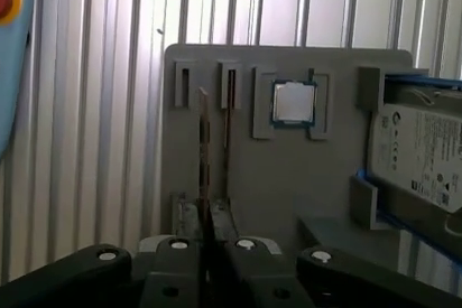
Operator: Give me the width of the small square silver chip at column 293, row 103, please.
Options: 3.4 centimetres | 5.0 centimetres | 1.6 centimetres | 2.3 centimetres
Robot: 3.4 centimetres
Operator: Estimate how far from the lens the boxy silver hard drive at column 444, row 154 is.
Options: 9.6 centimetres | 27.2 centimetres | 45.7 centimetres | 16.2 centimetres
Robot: 27.2 centimetres
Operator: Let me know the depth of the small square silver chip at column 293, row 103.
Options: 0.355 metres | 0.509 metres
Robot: 0.355 metres
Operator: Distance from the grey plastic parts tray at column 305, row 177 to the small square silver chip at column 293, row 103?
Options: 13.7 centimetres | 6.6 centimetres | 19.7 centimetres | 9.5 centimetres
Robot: 6.6 centimetres
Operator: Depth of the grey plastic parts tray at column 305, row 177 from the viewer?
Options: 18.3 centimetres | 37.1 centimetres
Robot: 37.1 centimetres
